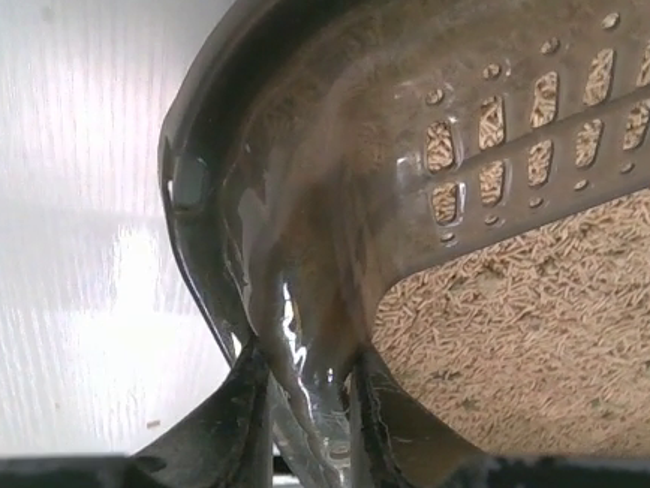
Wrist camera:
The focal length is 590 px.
<question>Give the depth of the spot at (491,119) relative to the camera. In centimeters, please. A rough figure will do.</question>
<answer>18</answer>
<question>Camera distance of the spot at (631,367), in centimeters? A rough figure will do.</question>
<answer>27</answer>
<question>Is the camera closer to the spot at (276,33) than to the spot at (465,304)?</question>
<answer>Yes.</answer>
